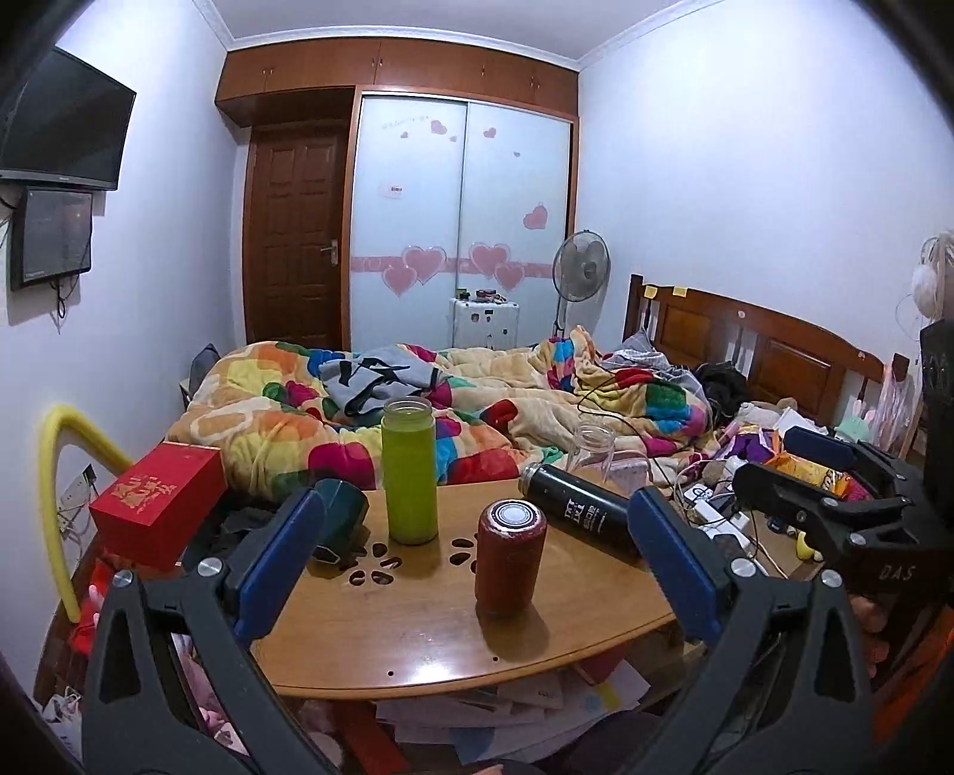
Prompt: If the dark green cup at (x=340, y=519) is handed over to where the black flask sits, which way does it travel in the image, left or right?
Response: Right

Prompt: If I want a cropped picture showing the red cup at (x=510, y=556) without the dark green cup at (x=340, y=519), should I cut from the right or left side?
Response: Left

Prompt: If you removed whichever of the black flask or the green bottle at (x=409, y=471) is further right in the image, which would remain?
Response: The green bottle

Prompt: With depth measured from the camera, does `depth(the red cup at (x=510, y=556)) < depth(the black flask)` hold?
Response: Yes

Prompt: If the black flask and the red cup at (x=510, y=556) were slid sideways until both sat on one line of sight from the camera, which would be hidden behind the other, the red cup at (x=510, y=556) or the black flask?
Response: The black flask

